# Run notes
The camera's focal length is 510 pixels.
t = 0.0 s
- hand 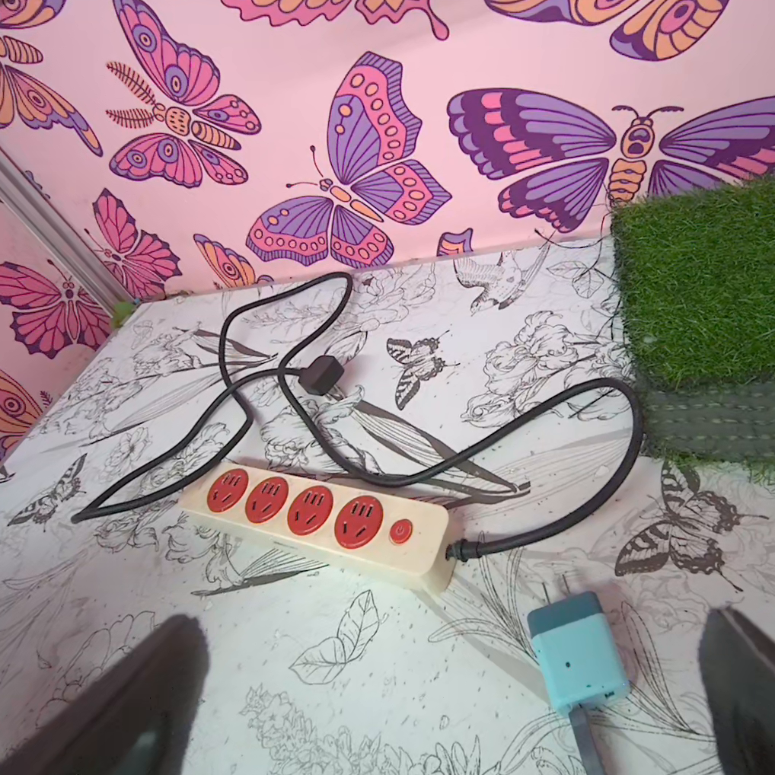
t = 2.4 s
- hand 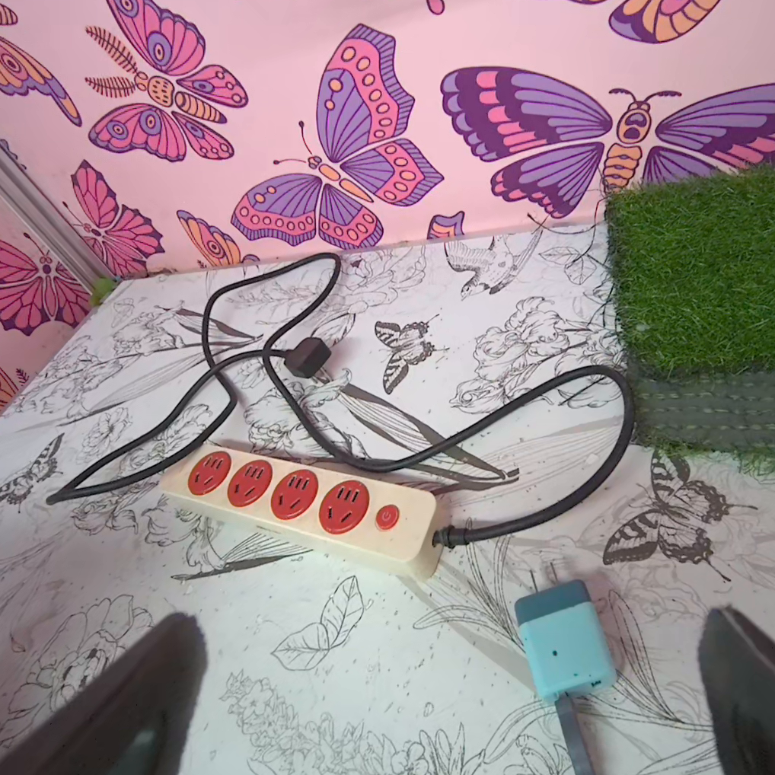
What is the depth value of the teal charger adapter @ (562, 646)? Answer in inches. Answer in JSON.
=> {"result_in": 10.3}
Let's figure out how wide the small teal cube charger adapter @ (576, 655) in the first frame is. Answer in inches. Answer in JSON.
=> {"result_in": 1.6}
